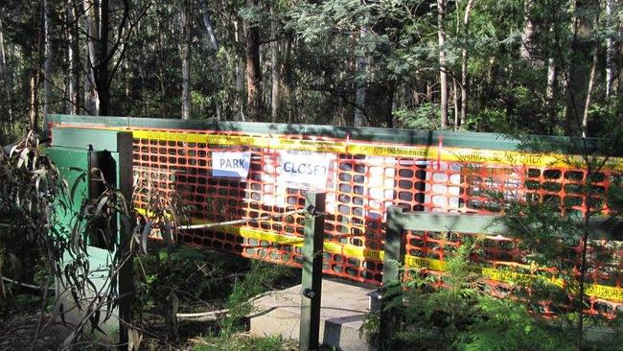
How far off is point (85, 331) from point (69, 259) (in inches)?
24.5

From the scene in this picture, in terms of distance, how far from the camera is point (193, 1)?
2738 cm

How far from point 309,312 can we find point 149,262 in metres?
2.00

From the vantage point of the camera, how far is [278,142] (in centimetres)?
497

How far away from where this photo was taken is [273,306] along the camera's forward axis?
14.2 ft

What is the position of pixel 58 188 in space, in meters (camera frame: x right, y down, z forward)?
(-1.64, 0.08, 3.34)

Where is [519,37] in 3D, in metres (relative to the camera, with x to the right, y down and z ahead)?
(3.15, -2.08, 7.78)

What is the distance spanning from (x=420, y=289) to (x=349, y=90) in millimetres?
16886

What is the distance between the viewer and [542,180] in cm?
326

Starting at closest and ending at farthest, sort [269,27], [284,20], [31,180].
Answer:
[31,180] → [284,20] → [269,27]

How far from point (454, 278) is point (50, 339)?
319cm

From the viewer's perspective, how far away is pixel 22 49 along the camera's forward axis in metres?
22.6

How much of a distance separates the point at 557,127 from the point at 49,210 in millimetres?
2996

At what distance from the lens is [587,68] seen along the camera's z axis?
100 inches

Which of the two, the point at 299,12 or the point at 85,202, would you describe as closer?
the point at 85,202

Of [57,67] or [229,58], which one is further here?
[229,58]

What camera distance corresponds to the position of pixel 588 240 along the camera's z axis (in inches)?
102

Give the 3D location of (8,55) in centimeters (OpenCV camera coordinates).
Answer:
(-2376, -942, 4034)

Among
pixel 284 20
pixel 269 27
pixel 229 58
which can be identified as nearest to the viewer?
pixel 284 20

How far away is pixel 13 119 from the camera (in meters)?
24.4

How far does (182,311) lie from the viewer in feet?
16.2

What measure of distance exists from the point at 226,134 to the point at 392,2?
610 cm

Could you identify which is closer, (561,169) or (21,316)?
(561,169)
